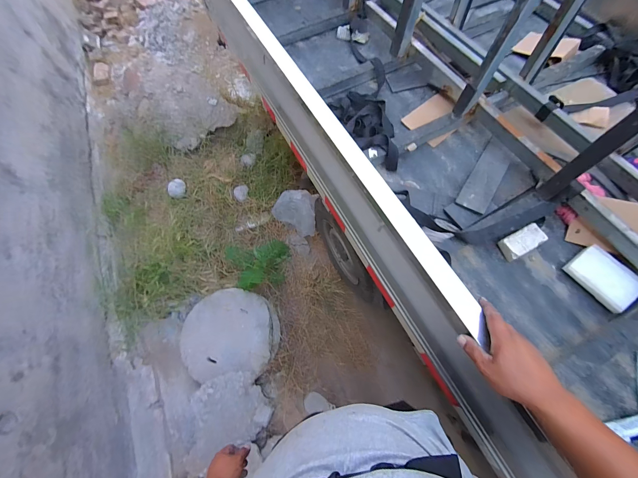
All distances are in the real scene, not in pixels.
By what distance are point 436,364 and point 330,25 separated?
60.71 inches

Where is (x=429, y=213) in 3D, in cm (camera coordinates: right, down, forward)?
(39.2, -9.0, 95.5)

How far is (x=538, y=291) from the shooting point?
0.84m

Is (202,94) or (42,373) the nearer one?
(42,373)

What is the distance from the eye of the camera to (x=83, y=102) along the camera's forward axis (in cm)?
181.5

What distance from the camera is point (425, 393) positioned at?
1253 mm

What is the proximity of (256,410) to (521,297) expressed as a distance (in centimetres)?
111.9

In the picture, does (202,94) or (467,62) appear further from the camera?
(202,94)

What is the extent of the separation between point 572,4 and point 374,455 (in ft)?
4.17

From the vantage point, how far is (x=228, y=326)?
1328 mm

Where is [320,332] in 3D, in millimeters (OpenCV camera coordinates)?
(10, 490, 1420)

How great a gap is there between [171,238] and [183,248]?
0.11 metres

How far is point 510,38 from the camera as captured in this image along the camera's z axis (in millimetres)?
793

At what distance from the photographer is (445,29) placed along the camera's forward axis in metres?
1.21

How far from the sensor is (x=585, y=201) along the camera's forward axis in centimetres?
85.1

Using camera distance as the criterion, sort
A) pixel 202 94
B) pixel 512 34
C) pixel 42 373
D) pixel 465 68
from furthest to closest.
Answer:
pixel 202 94, pixel 465 68, pixel 42 373, pixel 512 34

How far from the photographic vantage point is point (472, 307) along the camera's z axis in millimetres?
506

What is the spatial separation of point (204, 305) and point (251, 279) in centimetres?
26.8

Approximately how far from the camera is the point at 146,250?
1.38 meters

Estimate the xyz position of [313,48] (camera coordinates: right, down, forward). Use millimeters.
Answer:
(-29, -935, 1322)

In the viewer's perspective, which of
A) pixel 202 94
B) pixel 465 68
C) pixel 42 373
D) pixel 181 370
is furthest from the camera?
pixel 202 94

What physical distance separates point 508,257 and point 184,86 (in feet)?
6.53

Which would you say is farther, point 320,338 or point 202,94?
point 202,94
